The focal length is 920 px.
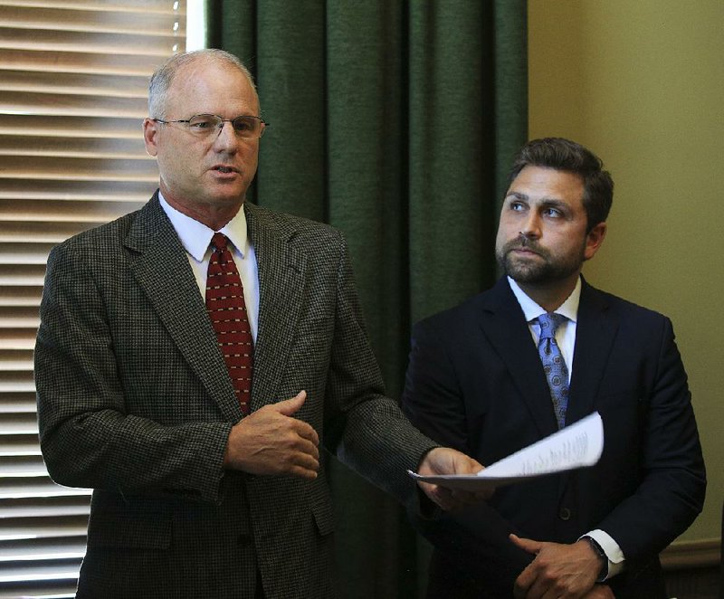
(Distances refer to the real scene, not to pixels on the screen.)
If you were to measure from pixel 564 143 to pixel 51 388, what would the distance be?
1.46 meters

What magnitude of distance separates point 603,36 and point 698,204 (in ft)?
2.10

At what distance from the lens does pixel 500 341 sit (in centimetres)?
232

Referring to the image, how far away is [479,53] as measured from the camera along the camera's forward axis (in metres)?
2.69

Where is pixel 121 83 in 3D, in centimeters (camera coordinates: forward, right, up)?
(262, -69, 62)

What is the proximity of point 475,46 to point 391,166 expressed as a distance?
42cm

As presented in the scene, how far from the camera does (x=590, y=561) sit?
2.10 meters

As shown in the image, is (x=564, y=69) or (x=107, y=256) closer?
(x=107, y=256)

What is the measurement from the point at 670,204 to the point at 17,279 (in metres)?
2.05

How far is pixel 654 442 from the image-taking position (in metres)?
2.28

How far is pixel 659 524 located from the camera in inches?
85.3

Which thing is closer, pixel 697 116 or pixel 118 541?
pixel 118 541

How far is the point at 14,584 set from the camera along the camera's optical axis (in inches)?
99.0

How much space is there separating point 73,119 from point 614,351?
1611 mm

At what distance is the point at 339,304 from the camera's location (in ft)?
6.57

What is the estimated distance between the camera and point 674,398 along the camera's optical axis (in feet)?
7.55

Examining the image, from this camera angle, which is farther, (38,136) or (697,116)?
(697,116)

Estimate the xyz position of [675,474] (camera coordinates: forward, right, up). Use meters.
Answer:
(2.24, 0.76, -0.43)

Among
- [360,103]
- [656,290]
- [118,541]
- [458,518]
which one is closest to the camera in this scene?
[118,541]

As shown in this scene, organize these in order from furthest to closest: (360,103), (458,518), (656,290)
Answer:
1. (656,290)
2. (360,103)
3. (458,518)

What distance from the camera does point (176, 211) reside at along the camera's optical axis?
6.36 ft

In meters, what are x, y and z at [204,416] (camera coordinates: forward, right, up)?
(1.80, -0.31, -0.23)

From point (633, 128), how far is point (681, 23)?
0.39 metres
